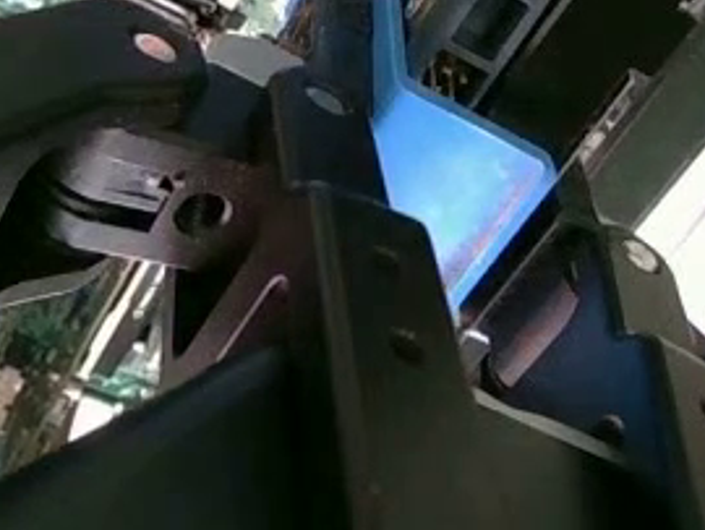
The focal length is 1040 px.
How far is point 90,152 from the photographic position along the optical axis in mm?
102

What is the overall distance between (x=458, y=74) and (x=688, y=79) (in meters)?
0.092

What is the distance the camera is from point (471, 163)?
0.424 feet

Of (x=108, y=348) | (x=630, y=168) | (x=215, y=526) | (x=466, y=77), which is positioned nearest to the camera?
(x=215, y=526)

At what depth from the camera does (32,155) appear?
0.302 feet

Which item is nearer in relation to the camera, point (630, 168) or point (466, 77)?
point (466, 77)

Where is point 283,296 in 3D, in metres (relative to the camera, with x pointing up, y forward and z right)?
(-0.003, 0.091, -0.006)

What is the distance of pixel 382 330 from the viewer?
82 millimetres

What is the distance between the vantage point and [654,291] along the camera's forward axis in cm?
12.0

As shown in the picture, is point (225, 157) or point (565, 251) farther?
point (565, 251)

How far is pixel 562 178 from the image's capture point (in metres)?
0.140

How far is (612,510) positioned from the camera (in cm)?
8.8

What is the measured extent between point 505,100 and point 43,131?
0.073 m

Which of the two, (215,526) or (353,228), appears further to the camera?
(353,228)

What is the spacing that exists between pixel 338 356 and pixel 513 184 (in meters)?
0.060

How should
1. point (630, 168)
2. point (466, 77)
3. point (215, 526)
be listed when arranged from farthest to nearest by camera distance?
point (630, 168), point (466, 77), point (215, 526)

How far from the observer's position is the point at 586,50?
140 millimetres

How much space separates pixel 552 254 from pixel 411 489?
0.066 metres

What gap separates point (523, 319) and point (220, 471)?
0.065m

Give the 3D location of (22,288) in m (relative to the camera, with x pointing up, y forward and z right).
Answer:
(-0.002, 0.103, -0.033)

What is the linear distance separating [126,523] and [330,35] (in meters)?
0.083

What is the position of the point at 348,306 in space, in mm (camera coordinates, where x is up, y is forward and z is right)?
(-3, 82, 0)

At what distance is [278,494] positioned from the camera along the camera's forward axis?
7.3 cm
